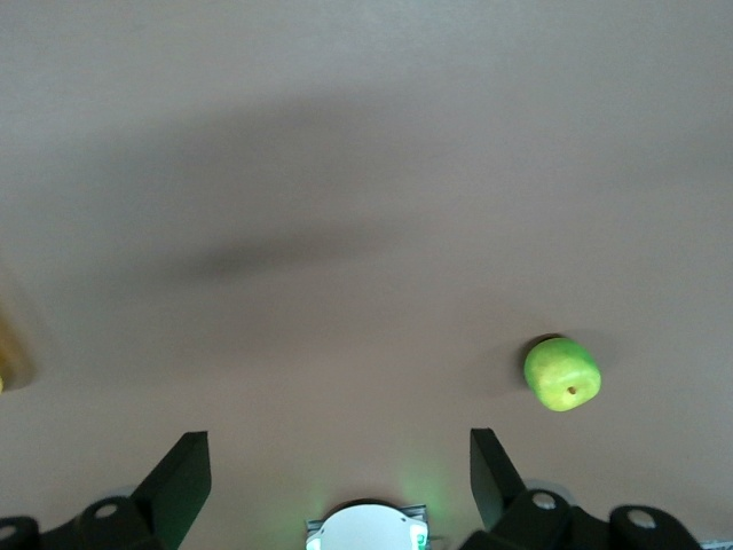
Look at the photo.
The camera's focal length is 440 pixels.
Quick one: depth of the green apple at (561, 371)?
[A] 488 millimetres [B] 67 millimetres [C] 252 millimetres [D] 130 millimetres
[A]
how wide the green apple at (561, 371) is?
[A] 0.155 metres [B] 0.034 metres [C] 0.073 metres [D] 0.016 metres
[C]
